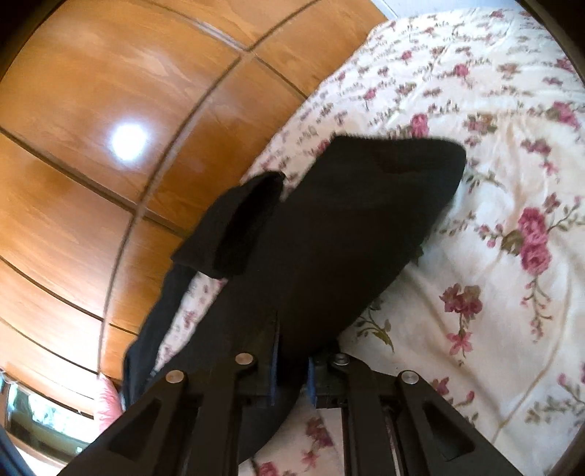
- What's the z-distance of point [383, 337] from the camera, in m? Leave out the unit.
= 0.09
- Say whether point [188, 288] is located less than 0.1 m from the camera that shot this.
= nope
